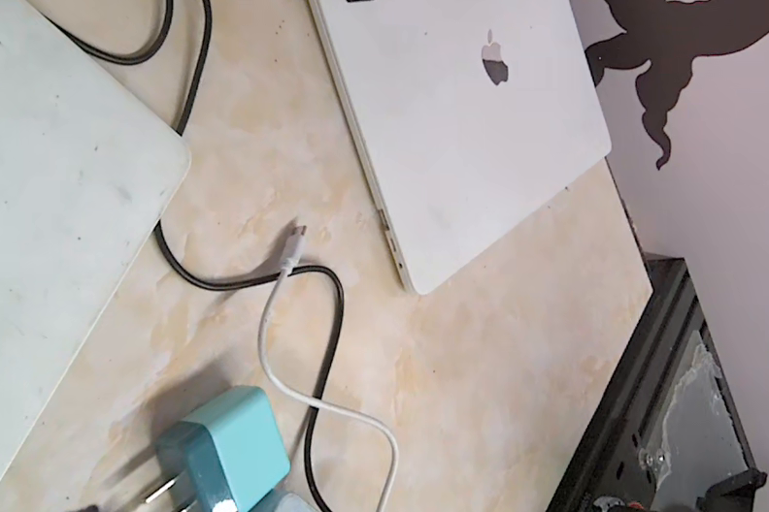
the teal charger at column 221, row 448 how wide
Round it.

Roughly 0.04 m.

